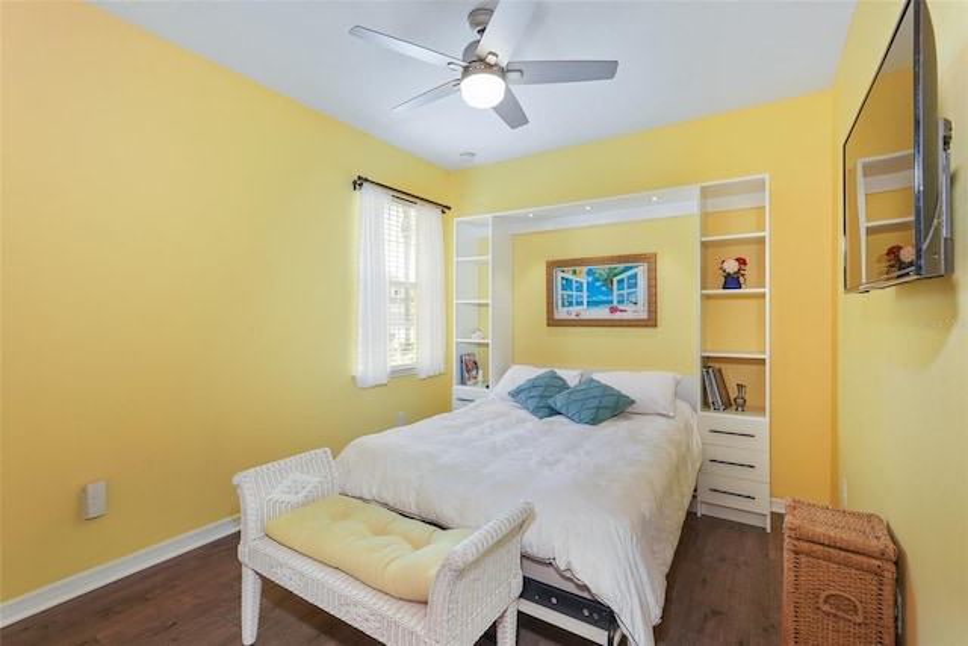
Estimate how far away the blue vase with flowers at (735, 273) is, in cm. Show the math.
Edges: (735, 257), (735, 289)
Real span ≈ 22.3 cm
Apparent span = 289 - 257 = 32 px
Focal length ≈ 440 px
Distance = focal length · real span / apparent span = 440 · 22.3 / 32 = 306.6 cm
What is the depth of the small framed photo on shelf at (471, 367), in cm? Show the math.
Edges: (468, 353), (470, 385)
Real span ≈ 30.5 cm
Apparent span = √((470 - 468)² + (385 - 353)²) = 32 px
Distance = focal length · real span / apparent span = 440 · 30.5 / 32 = 419.4 cm
